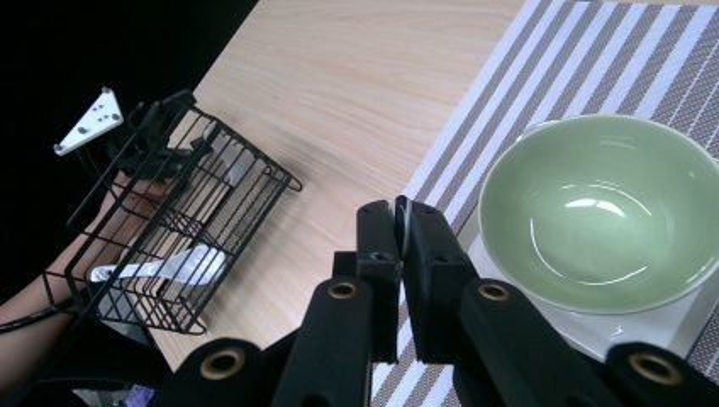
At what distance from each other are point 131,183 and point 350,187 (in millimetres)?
247

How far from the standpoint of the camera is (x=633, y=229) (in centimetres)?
23.7

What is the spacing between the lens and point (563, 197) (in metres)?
0.260

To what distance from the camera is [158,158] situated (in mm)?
451

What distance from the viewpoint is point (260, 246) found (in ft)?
1.380

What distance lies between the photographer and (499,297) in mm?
69

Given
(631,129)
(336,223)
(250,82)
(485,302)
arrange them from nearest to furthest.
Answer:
(485,302), (631,129), (336,223), (250,82)

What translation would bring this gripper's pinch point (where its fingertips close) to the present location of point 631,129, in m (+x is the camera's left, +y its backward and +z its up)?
(-0.153, -0.104, 0.050)

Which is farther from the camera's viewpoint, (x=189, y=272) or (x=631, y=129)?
(x=189, y=272)

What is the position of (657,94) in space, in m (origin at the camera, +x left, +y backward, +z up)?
(-0.226, -0.277, 0.083)

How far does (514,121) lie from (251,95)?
1.285 feet

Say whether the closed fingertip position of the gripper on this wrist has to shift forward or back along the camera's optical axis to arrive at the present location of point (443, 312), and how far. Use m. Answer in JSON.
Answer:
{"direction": "back", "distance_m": 0.034}

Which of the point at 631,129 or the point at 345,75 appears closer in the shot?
the point at 631,129

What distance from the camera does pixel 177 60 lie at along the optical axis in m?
0.781

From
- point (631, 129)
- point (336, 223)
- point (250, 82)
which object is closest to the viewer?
point (631, 129)

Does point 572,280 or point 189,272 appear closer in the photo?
point 572,280

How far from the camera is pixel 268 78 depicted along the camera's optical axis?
55.5cm

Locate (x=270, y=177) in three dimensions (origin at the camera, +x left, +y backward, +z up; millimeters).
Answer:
(106, -443, 31)

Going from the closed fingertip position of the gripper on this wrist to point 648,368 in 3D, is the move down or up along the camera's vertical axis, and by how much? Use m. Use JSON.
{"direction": "down", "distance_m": 0.018}

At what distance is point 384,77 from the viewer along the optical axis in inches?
16.95

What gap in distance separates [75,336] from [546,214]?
0.594 meters

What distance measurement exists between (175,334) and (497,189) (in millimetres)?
398

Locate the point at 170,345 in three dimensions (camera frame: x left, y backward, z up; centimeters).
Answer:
(22.1, -43.0, -16.7)

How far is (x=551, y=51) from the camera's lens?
335 mm

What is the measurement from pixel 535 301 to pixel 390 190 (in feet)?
0.531

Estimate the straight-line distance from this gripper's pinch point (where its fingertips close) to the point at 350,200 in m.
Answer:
0.270

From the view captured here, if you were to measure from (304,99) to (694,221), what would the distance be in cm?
41.4
